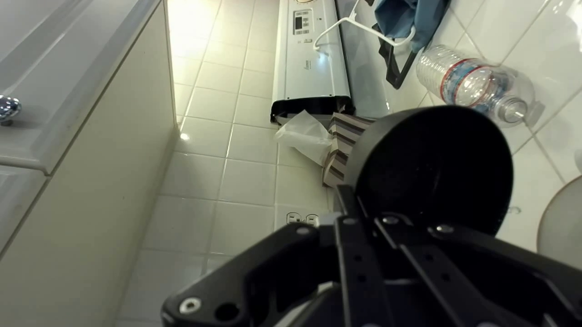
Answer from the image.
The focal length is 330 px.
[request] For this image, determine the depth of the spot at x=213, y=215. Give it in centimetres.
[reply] 61.9 centimetres
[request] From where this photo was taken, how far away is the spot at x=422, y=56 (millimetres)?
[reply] 487 millimetres
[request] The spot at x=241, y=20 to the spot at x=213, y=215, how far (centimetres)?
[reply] 75.4 centimetres
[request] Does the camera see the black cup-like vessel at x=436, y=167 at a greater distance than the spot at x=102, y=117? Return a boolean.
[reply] false
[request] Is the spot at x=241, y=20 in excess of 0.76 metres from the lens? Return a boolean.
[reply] true
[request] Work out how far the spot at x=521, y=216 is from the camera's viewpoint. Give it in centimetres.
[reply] 35.7 centimetres
